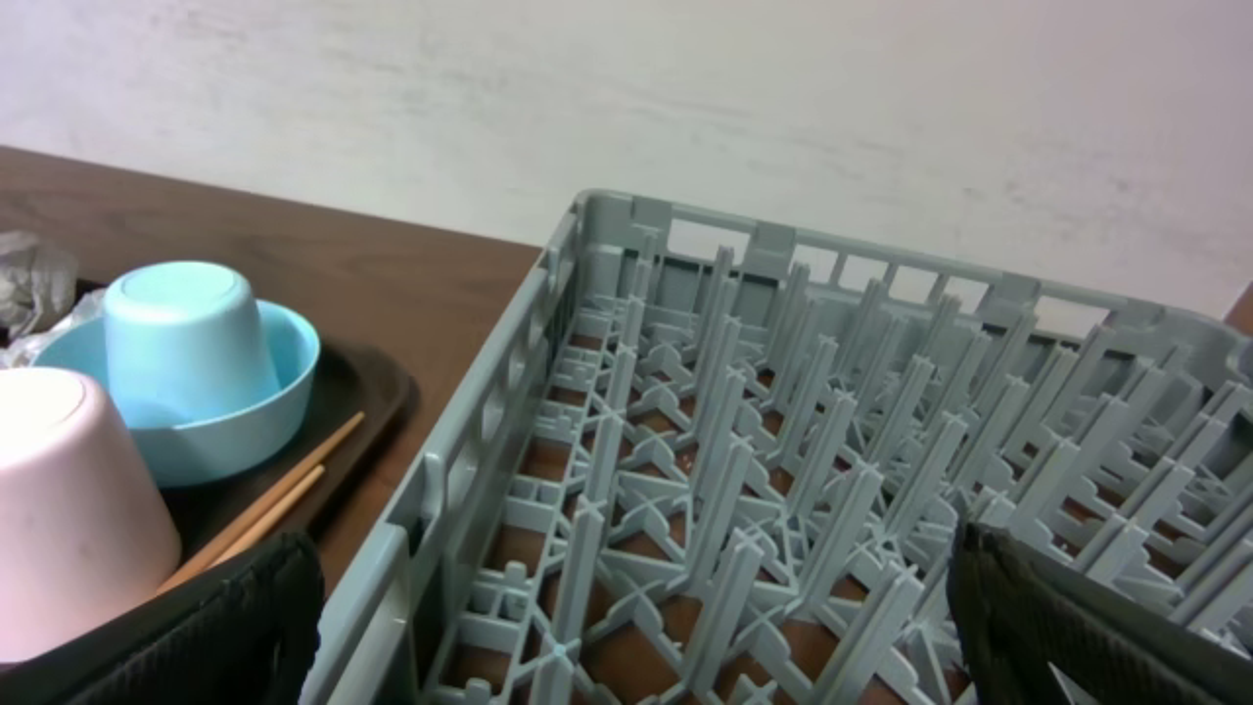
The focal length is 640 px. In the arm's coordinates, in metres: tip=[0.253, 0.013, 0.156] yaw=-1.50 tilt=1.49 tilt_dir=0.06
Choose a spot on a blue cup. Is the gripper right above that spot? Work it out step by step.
Blue cup: at (177, 343)
Spot straight below the gripper: below the picture
Error right in the picture ≈ -0.180 m
Error up in the picture ≈ 0.169 m
Picture right, in the arm's axes = (cos(yaw), sin(yaw)) = (cos(-1.50), sin(-1.50)) = (0.071, -0.997)
Picture up, in the arm's axes = (-sin(yaw), cos(yaw)) = (0.997, 0.071)
Move = error right × picture right + error up × picture up = -0.180 × (0.071, -0.997) + 0.169 × (0.997, 0.071) = (0.156, 0.191) m
New position = tip + move = (0.253, 0.013) + (0.156, 0.191) = (0.409, 0.204) m
Length of the move = √(0.156² + 0.191²) = 0.247 m
Lined up (within 0.02 m)? 0.247 ≥ 0.02, so no
